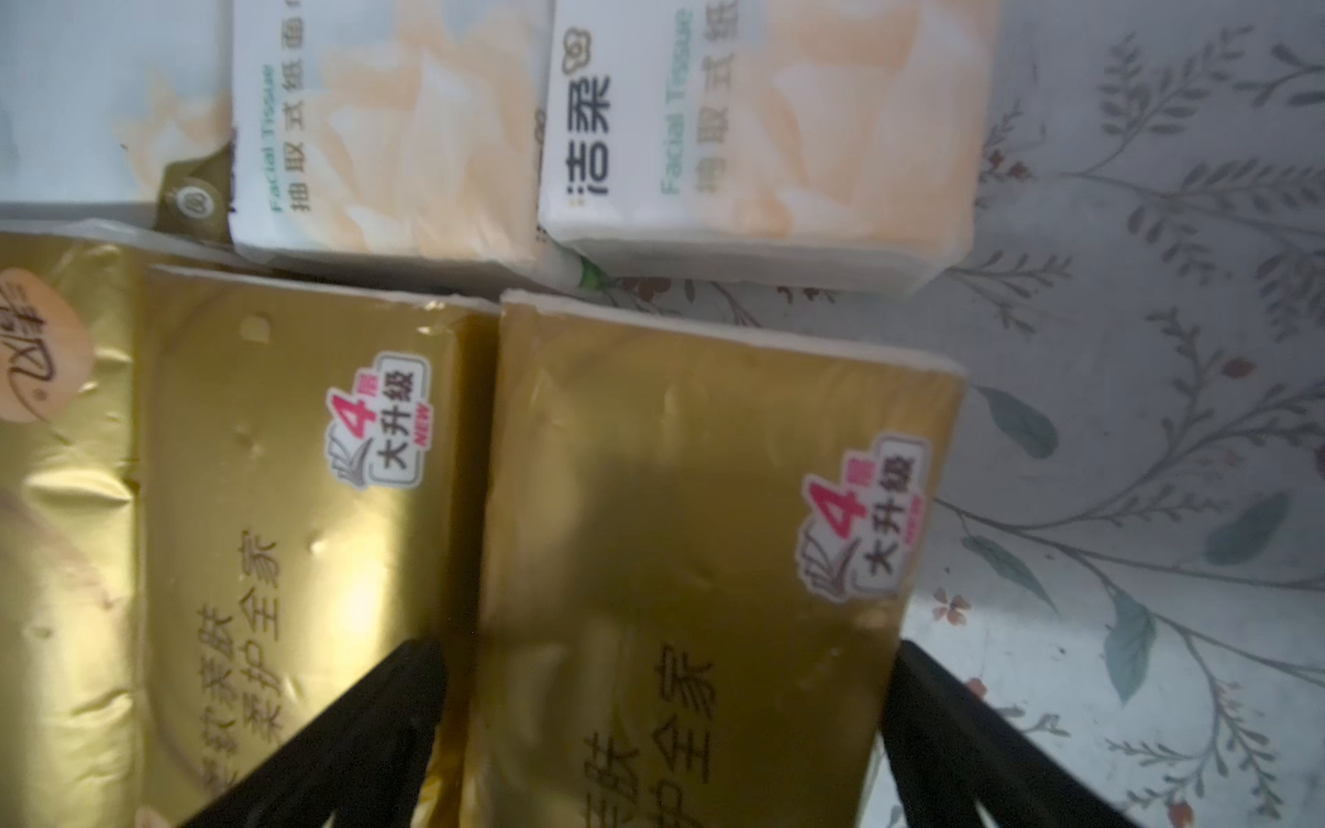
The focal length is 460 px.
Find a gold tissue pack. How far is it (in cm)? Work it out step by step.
Location: (628, 657)
Edge pixels: (483, 560), (907, 594)
Apparent size = √((907 − 483)² + (594 − 560)²) = 425 px
Actual size ≈ 7.4 cm
Distance = focal length × actual size ÷ apparent size = 460 × 7.4 ÷ 425 = 8.0 cm
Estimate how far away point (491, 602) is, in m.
0.09
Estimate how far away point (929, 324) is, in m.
0.14
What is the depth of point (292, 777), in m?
0.06
